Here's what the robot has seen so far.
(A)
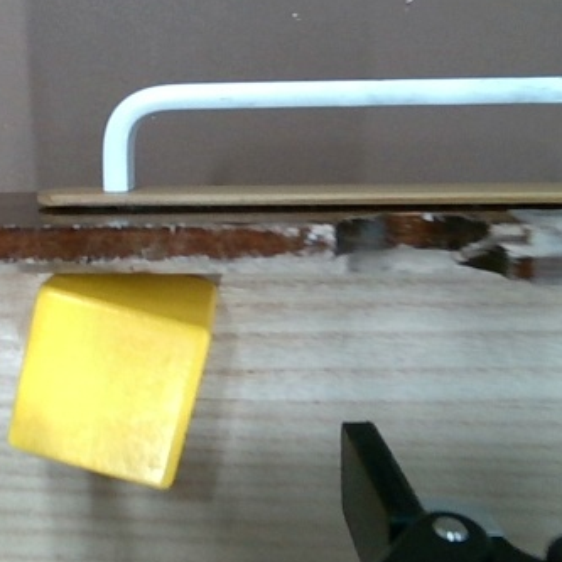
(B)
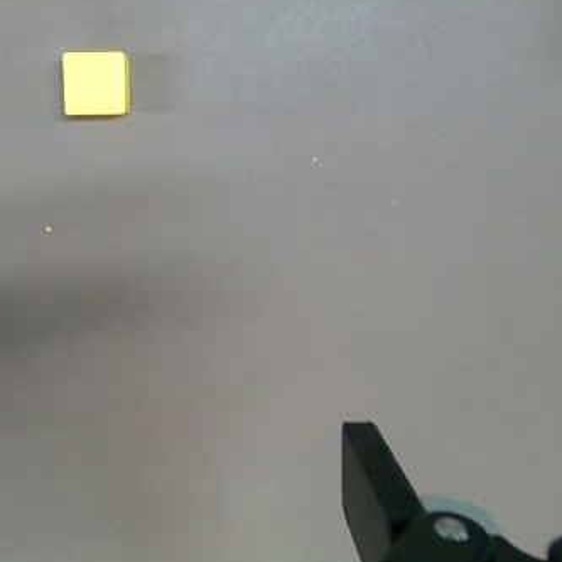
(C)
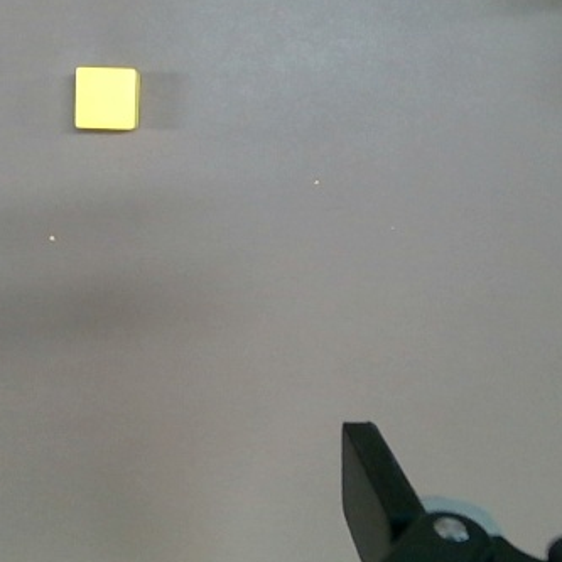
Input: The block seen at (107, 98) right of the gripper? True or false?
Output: False.
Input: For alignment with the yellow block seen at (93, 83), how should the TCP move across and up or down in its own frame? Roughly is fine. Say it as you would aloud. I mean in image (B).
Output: Left by three inches, up by four inches.
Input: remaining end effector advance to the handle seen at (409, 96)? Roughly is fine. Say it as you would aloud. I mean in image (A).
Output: One inch.
